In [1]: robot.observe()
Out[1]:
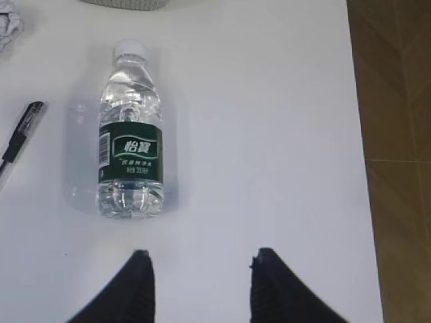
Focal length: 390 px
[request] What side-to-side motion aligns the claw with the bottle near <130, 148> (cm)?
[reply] 6.0cm left
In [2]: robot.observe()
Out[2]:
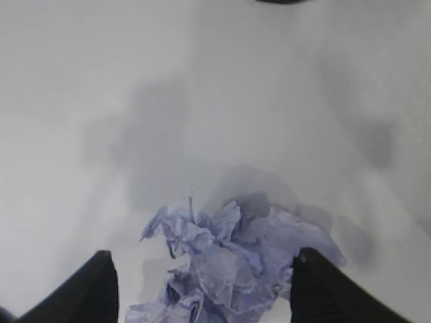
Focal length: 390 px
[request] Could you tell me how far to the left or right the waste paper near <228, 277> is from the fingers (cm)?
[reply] 1.1cm right
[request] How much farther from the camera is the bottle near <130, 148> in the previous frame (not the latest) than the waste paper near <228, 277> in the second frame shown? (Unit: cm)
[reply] 20.0cm
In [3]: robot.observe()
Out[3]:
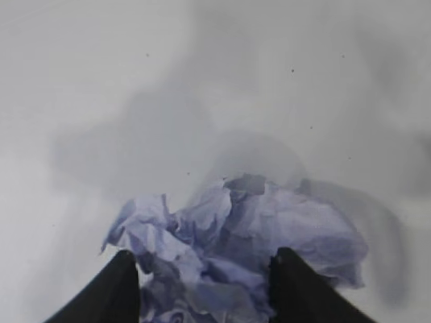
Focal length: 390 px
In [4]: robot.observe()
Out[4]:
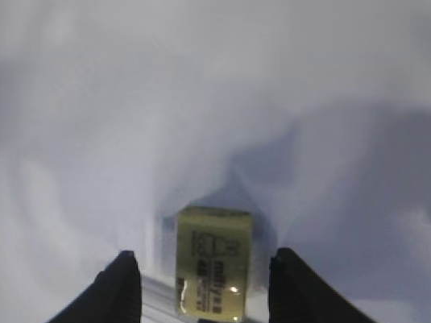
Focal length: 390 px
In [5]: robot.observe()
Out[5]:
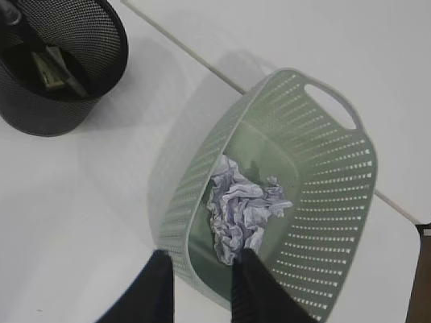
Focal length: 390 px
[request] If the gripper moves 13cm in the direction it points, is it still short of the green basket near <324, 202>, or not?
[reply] Yep
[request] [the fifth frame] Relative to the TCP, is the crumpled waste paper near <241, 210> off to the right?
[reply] Yep
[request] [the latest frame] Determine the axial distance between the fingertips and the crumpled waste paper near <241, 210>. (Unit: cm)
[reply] 21.7cm
